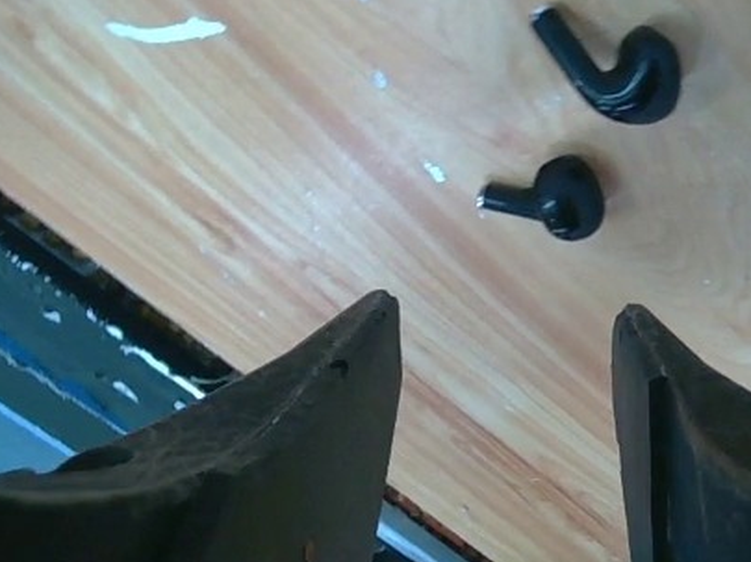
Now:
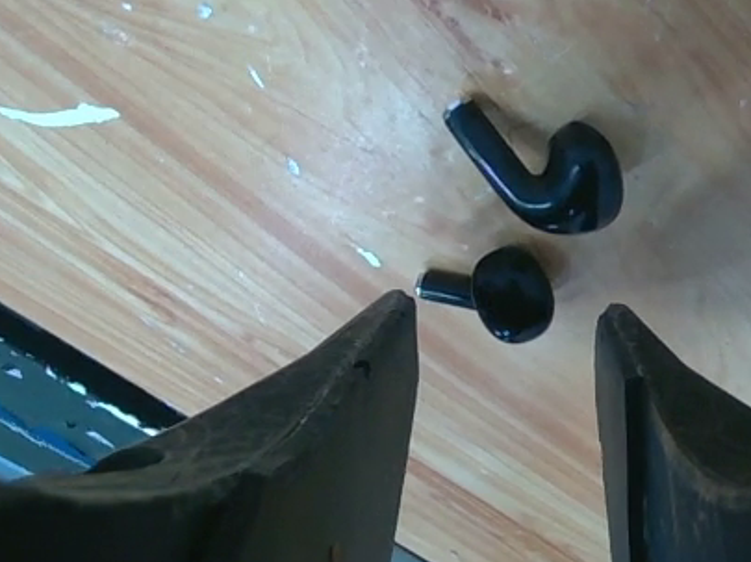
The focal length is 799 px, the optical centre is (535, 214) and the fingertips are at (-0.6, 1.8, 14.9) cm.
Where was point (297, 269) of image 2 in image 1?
[364, 187]
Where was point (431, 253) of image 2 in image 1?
[493, 165]
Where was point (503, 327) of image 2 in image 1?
[560, 224]
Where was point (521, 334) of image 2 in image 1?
[576, 232]
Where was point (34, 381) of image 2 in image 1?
[71, 325]
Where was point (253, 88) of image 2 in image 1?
[356, 0]
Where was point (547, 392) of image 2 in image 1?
[583, 314]
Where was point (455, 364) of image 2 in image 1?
[499, 285]
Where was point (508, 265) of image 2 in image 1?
[565, 173]
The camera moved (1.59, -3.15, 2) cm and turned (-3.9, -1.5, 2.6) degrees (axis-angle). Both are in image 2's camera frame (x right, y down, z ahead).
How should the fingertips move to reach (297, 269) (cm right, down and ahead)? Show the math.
Same point in image 1: (364, 187)
Lens distortion: small
Without the rotation = (364, 187) rotated by (3.9, 1.5, -2.6) degrees = (383, 140)
Disparity in y = 140 − 269 = -129 px
Pixels from centre = 140 − 214 = -74 px
Depth = (focal length × move down − pixels from centre × move ahead) / disparity = (799 × (-3.15) − (-74) × 2) / (-129) = (-2516.85 − (-148)) / (-129) = -2368.85 / (-129) = 18.4 cm
Right of the camera = (x − centre x) × depth / focal length = (297 − 535) × 18.4 / 799 = -5.5 cm
Down from the camera = (y − centre y) × depth / focal length = (269 − 214) × 18.4 / 799 = 1.3 cm
From the fingertips = (right, down, depth) − fingertips = (-5.5, 1.3, 18.4) − (-0.6, 1.8, 14.9) = (-4.9, -0.5, 3.5) cm
If I closed now, would that point be between the fingertips? no
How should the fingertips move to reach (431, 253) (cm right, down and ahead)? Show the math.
Same point in image 1: (493, 165)
Lens distortion: small
Without the rotation = (493, 165) rotated by (3.9, 1.5, -2.6) degrees = (510, 112)
Disparity in y = 112 − 253 = -141 px
Pixels from centre = 112 − 214 = -102 px
Depth = (focal length × move down − pixels from centre × move ahead) / disparity = (799 × (-3.15) − (-102) × 2) / (-141) = (-2516.85 − (-204)) / (-141) = -2312.85 / (-141) = 16.4 cm
Right of the camera = (x − centre x) × depth / focal length = (431 − 535) × 16.4 / 799 = -2.1 cm
Down from the camera = (y − centre y) × depth / focal length = (253 − 214) × 16.4 / 799 = 0.8 cm
From the fingertips = (right, down, depth) − fingertips = (-2.1, 0.8, 16.4) − (-0.6, 1.8, 14.9) = (-1.5, -1.0, 1.5) cm
If I closed now, would that point be between the fingertips? no
